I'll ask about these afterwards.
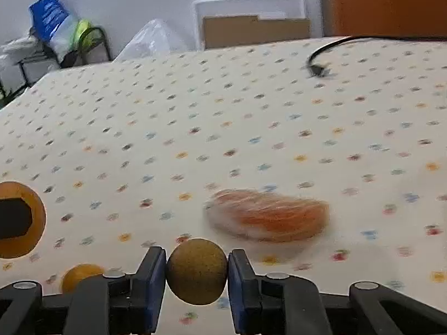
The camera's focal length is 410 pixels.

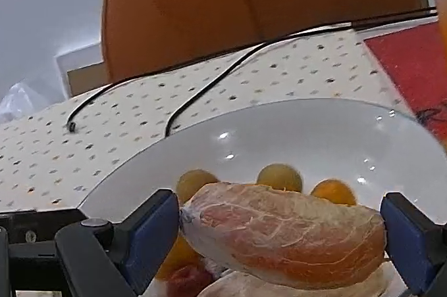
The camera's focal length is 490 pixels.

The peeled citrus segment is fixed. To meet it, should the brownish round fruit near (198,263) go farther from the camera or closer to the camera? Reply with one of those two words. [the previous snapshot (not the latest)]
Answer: farther
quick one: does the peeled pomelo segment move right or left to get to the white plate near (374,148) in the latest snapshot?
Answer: right
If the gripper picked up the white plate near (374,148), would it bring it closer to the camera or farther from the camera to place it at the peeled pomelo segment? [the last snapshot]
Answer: closer
